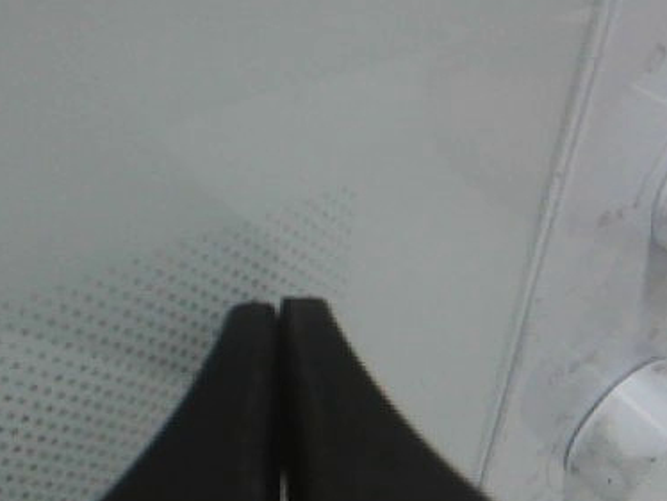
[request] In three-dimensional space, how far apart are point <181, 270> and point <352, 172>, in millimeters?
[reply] 28 mm
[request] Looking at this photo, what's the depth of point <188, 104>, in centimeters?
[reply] 10.2 cm
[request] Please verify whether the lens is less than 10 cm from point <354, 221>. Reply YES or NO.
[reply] NO
